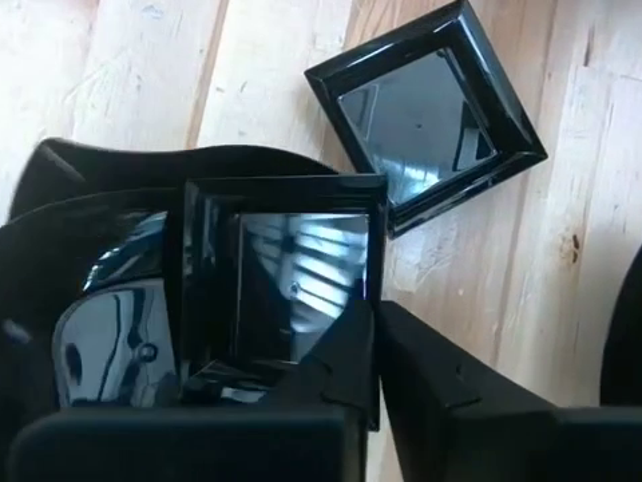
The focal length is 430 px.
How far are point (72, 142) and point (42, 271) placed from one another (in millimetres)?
42

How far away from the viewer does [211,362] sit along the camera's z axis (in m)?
0.116

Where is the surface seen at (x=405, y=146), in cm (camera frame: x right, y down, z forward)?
(3.0, -3.3, 15.1)

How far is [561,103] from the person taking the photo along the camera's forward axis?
0.532 feet

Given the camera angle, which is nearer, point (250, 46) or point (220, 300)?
point (220, 300)

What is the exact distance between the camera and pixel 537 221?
16.0cm

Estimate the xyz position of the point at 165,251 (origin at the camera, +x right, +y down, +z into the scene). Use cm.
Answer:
(-4.3, 0.3, 12.0)

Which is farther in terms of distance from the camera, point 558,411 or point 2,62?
point 2,62

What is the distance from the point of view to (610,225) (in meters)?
0.161

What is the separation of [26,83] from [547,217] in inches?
7.60

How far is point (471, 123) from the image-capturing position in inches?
6.04

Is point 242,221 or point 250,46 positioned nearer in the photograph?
point 242,221

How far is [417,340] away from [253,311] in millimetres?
51

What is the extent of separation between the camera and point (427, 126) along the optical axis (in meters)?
0.152

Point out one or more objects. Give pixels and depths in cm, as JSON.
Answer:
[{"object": "deeper rounded dish", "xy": [64, 334], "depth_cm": 12.2}, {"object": "small square plate", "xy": [286, 289], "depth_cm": 11.5}]

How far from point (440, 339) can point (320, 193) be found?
5.0 centimetres

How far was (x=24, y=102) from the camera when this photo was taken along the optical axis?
0.495 ft

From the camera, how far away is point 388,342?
87 millimetres
